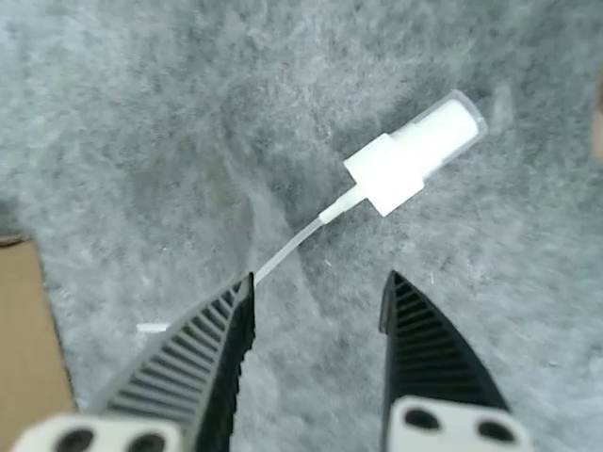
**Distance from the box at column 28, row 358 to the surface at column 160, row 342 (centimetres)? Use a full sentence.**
The Euclidean distance from the surface at column 160, row 342 to the box at column 28, row 358 measures 12.1 centimetres.

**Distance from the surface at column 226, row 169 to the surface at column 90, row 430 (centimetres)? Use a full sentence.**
The Euclidean distance from the surface at column 90, row 430 to the surface at column 226, row 169 measures 10.4 centimetres.

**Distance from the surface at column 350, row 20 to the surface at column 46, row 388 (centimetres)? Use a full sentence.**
The Euclidean distance from the surface at column 46, row 388 to the surface at column 350, row 20 measures 19.4 centimetres.

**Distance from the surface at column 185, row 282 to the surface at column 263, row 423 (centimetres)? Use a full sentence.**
The Euclidean distance from the surface at column 263, row 423 to the surface at column 185, row 282 measures 7.0 centimetres.

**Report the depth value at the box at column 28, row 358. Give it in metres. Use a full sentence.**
Seen from the camera, the box at column 28, row 358 lies at a depth of 0.181 metres.

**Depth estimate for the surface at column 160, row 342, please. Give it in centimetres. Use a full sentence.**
Along the camera's viewing axis, the surface at column 160, row 342 is 9.8 centimetres out.

